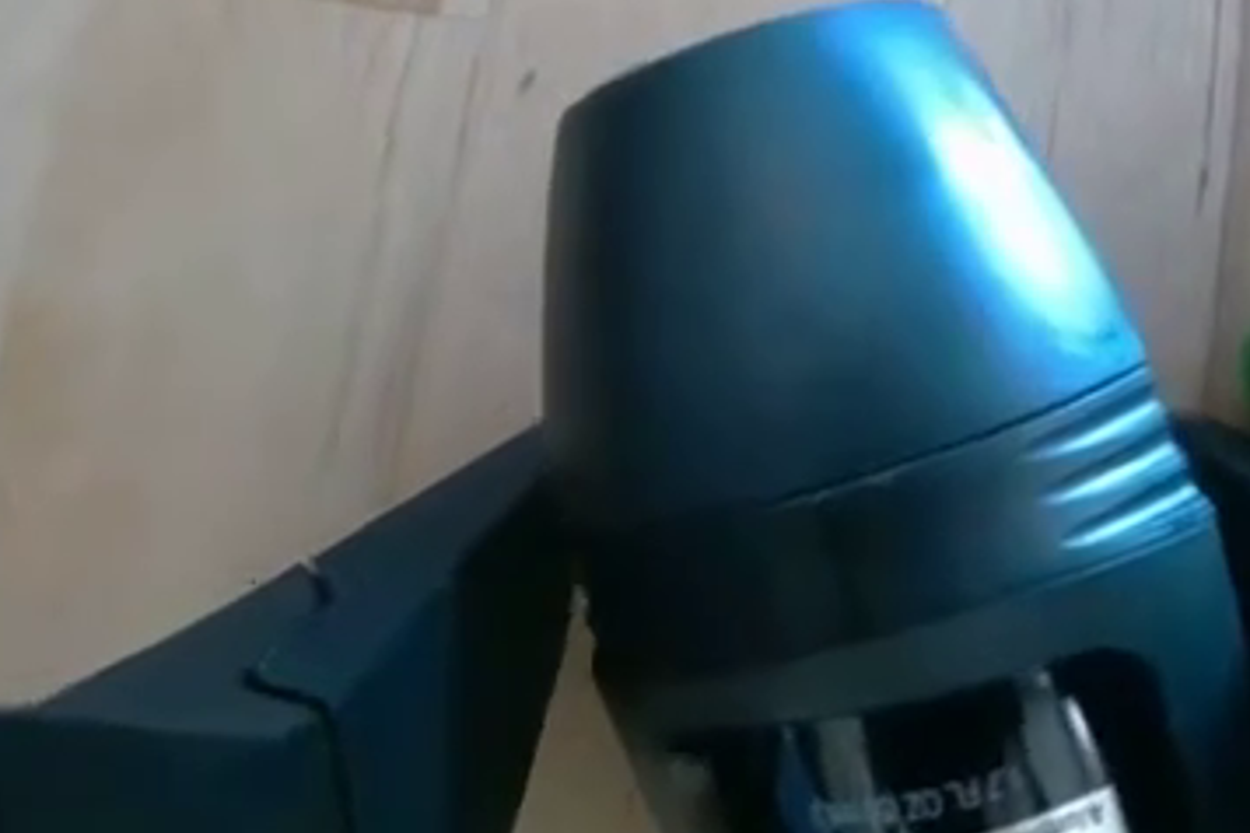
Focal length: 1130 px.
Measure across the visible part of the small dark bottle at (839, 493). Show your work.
Physical size ≈ 4.0 cm
Edges: (577, 551), (1166, 423)
Apparent size = √((1166 - 577)² + (551 - 423)²) = 603 px
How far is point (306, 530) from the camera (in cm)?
10.7
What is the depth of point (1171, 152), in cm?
11.0
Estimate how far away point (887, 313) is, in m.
0.070
